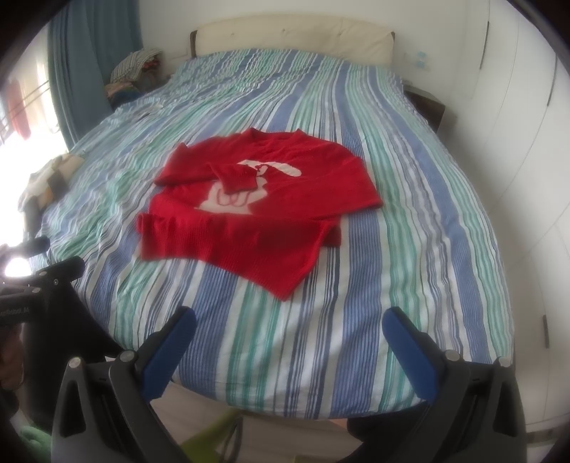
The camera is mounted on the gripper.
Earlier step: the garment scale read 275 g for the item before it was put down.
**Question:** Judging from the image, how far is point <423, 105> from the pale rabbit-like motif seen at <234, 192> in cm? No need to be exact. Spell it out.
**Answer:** one hundred sixty-one centimetres

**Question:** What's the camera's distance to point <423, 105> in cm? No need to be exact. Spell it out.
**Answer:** one hundred fourteen centimetres

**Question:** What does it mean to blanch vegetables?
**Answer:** Boil them briefly, then cool them in ice water.

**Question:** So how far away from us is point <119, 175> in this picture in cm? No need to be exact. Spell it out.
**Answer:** forty-six centimetres

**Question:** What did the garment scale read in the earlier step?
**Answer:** 275 g

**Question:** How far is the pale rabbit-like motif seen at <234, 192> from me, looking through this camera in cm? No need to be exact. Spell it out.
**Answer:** thirty-nine centimetres

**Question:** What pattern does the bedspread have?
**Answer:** It has lengthwise stripes in blue, white and green.

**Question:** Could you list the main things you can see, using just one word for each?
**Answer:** Bed, shirt, headboard, curtain, gripper, wardrobe

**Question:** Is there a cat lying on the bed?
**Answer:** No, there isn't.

